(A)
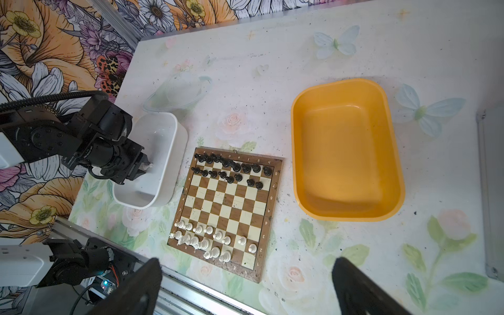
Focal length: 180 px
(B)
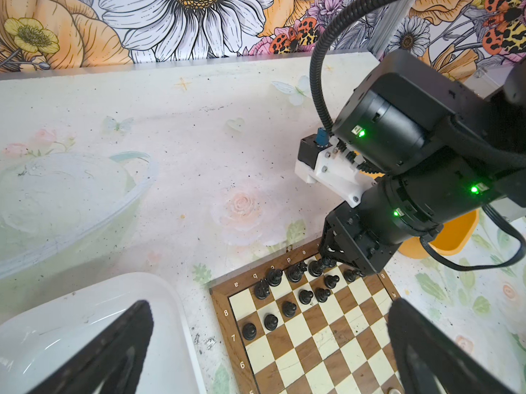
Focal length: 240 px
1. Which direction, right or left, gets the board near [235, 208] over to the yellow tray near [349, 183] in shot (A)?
right
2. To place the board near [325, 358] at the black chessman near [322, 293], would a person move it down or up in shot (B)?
up
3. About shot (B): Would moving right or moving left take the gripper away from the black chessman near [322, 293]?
left
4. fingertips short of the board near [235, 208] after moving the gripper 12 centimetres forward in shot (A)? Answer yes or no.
Yes.
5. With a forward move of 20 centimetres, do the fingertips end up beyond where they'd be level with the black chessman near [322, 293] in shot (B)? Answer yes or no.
Yes.
